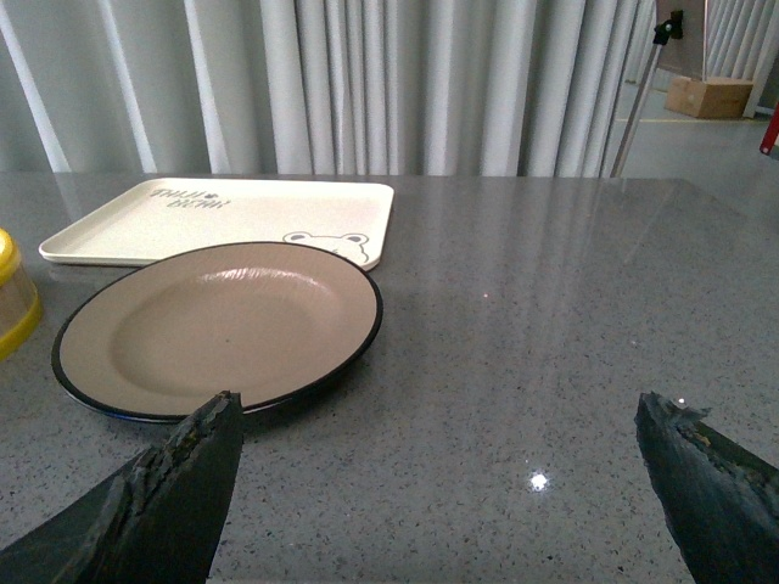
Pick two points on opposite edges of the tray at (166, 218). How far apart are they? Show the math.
Real size ≈ 37.4 cm
Opposite edges: (78, 220), (386, 225)
Size in pixels = √((386 − 78)² + (225 − 220)²) = 308 px
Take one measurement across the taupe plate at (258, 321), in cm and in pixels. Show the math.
Real size ≈ 21.5 cm
Opposite edges: (52, 350), (381, 310)
Size in pixels = √((381 − 52)² + (350 − 310)²) = 331 px
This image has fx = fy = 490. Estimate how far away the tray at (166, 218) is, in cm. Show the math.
Depth = focal length × real size ÷ size in pixels = 490 × 37.4 ÷ 308 = 59.5 cm
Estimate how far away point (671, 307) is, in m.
0.444
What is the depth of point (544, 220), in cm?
63.5
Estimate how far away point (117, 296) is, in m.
0.372
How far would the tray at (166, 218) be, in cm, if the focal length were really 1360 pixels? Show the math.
Depth = focal length × real size ÷ size in pixels = 1360 × 37.4 ÷ 308 = 165.1 cm
